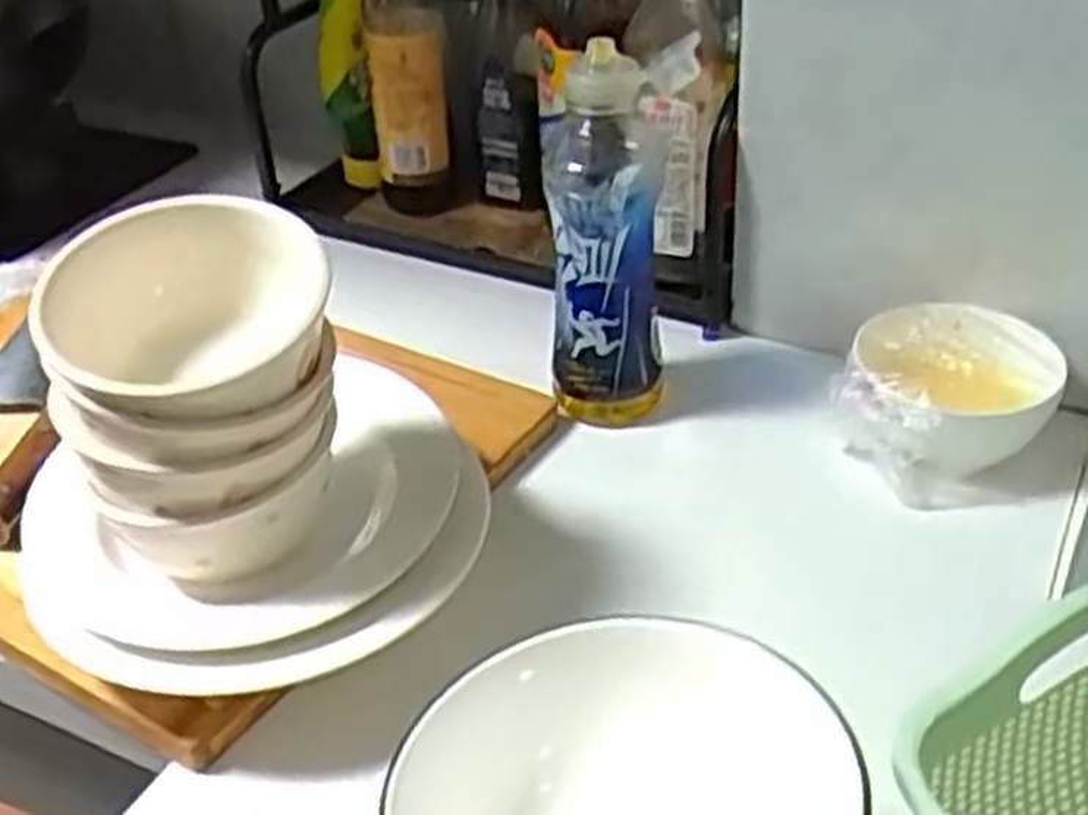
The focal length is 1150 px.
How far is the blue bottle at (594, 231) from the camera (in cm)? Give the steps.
Edges: (601, 36), (599, 424)
Physical span ≈ 22.6 cm
Apparent span = √((601 - 599)² + (424 - 36)²) = 388 px
Depth = focal length · physical span / apparent span = 1150 · 22.6 / 388 = 67.0 cm
